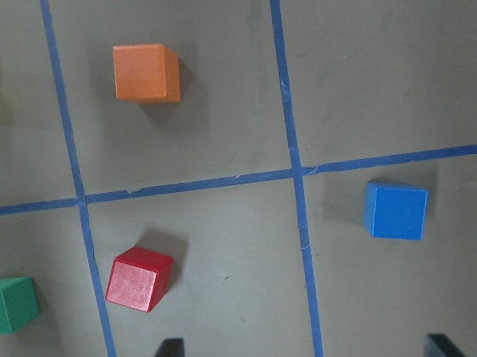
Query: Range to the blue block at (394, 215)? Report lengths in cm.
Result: 37.2 cm
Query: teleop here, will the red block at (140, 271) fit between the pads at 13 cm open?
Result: Yes
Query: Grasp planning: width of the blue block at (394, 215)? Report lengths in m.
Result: 0.057 m
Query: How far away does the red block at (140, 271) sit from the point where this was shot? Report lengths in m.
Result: 0.401 m
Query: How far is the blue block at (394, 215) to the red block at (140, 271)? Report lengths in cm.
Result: 25.8 cm
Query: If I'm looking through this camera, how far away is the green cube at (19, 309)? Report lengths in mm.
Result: 440 mm
